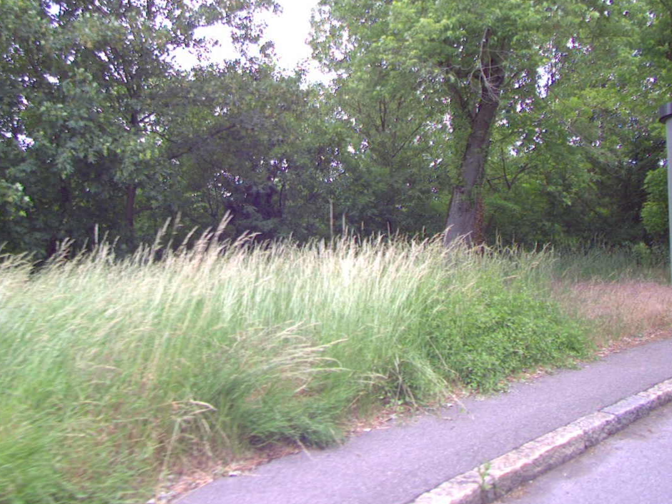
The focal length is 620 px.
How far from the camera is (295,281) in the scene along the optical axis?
23.7 ft

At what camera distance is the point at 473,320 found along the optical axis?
258 inches

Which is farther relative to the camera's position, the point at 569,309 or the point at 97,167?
the point at 97,167

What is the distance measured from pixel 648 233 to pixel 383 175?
29.2 ft

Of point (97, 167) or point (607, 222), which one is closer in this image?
point (97, 167)

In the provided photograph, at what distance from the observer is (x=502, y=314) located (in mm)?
7052

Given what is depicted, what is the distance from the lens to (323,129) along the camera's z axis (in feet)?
77.4

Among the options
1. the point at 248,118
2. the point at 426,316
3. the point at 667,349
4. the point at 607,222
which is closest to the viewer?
the point at 426,316

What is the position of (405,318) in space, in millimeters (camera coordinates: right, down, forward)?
(715, 678, 6748)

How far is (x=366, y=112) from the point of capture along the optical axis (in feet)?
87.0

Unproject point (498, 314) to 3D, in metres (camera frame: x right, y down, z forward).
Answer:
(1.74, 0.65, 7.08)

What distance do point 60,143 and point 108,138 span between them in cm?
97

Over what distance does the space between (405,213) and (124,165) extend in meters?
14.6

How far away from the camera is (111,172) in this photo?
44.2ft

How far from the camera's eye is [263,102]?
54.1 ft

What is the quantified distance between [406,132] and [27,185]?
22709 mm

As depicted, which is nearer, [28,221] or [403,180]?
[28,221]

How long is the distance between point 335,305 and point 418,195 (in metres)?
19.8

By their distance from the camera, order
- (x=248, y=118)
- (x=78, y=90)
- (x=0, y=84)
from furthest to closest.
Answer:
(x=248, y=118) → (x=0, y=84) → (x=78, y=90)

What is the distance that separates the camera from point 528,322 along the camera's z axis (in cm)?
719

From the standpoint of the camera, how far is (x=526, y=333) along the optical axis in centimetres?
706

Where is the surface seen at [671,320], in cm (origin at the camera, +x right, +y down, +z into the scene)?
(502, 98, 1022)

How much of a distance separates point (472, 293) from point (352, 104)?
20.0 metres
